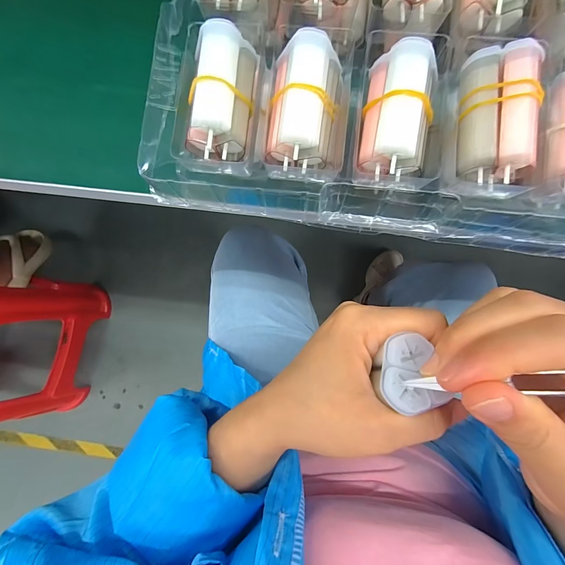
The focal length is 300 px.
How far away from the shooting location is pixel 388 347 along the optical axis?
0.14 meters

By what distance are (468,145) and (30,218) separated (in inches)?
45.66

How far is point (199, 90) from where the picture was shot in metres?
0.17

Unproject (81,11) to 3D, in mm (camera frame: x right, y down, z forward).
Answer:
(-296, -399, 444)

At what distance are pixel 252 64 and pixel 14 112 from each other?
0.38 m

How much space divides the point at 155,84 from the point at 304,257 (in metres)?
0.73

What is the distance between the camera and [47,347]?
954 mm

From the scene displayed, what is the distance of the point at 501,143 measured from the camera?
0.16 m

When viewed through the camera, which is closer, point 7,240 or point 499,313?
point 499,313

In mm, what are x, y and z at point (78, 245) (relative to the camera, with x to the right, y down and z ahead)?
(-612, -109, 904)

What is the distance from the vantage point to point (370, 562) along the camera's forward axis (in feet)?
0.52

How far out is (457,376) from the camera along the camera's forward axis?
111 mm

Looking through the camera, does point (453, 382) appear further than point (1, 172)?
No

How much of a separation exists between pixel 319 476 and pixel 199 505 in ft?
0.39

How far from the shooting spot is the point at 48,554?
168mm

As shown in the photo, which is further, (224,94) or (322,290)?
(322,290)

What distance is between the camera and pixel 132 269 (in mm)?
918

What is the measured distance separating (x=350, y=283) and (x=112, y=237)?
2.439ft

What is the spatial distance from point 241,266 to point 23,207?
875mm

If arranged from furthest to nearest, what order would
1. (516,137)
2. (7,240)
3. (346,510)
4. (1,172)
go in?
1. (7,240)
2. (1,172)
3. (346,510)
4. (516,137)

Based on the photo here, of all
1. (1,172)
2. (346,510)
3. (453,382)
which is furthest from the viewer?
(1,172)

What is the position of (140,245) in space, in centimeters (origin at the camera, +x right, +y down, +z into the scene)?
(-43.9, -11.5, 93.1)

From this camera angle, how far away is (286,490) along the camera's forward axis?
180 millimetres
